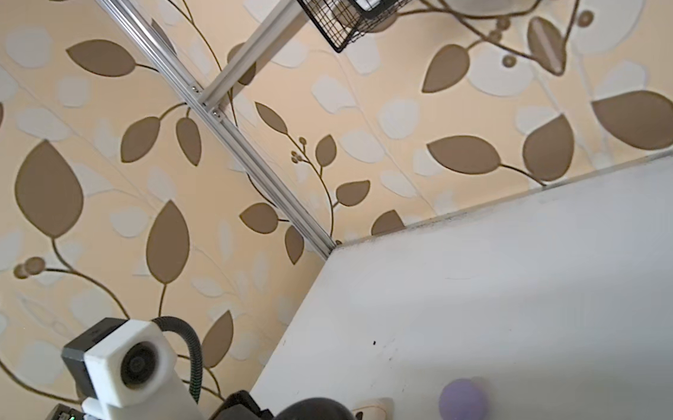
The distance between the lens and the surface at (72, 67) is 72.7 cm.
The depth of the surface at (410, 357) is 52.1 cm.
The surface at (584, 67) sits 50.5 cm from the camera.
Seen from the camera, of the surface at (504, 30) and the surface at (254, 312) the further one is the surface at (254, 312).
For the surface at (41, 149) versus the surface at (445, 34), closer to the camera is the surface at (445, 34).
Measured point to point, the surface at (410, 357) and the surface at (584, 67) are 40.0 cm apart.
